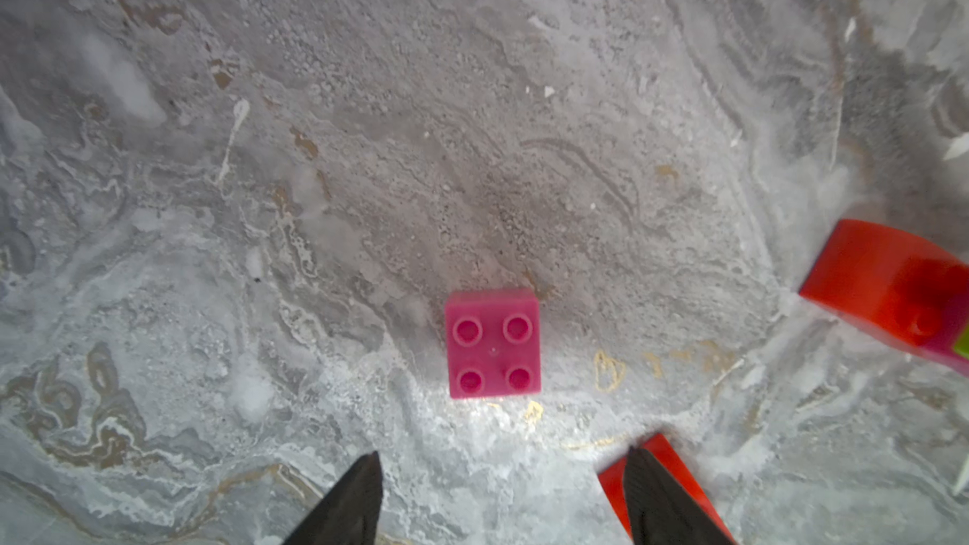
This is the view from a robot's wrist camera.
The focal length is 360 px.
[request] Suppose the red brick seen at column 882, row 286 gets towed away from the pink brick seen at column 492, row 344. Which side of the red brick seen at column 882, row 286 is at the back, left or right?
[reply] Left
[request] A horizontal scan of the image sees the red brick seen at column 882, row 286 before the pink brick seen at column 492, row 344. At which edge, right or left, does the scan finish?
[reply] Left
